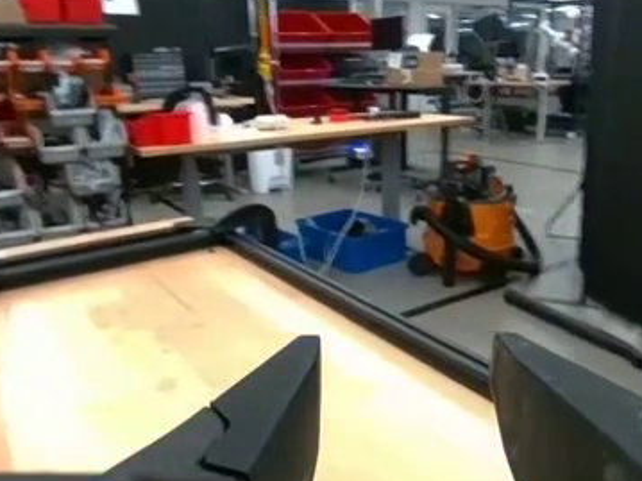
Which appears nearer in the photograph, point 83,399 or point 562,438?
point 562,438

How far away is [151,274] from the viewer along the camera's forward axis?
2.263 feet

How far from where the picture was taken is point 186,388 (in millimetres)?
447

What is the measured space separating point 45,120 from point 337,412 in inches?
79.82

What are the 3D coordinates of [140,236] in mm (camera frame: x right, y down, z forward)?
(-243, -4, 793)

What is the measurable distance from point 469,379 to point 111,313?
0.360m

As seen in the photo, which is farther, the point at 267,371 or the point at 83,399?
the point at 83,399

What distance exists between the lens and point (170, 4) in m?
3.775

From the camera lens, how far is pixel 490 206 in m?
2.477

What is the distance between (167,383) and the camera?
0.457 meters

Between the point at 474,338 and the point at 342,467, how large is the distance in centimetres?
183.1

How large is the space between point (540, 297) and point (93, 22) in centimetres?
203.3

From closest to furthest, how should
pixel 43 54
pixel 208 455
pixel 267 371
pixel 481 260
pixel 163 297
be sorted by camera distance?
pixel 208 455, pixel 267 371, pixel 163 297, pixel 43 54, pixel 481 260

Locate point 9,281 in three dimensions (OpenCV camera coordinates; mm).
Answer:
(-349, 47, 661)

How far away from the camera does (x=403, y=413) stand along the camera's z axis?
15.90 inches

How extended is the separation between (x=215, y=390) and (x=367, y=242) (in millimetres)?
2436

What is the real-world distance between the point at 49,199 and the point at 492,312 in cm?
174.5

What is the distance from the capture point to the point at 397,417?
39.9cm

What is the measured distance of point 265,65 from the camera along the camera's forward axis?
11.174 ft

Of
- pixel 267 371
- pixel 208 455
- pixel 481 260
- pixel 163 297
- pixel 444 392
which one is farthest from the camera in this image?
pixel 481 260

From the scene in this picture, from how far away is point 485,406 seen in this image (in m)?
0.409

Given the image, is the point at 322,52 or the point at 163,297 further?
the point at 322,52

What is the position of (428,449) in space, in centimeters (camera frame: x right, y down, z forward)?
(6.9, 13.5, 36.6)
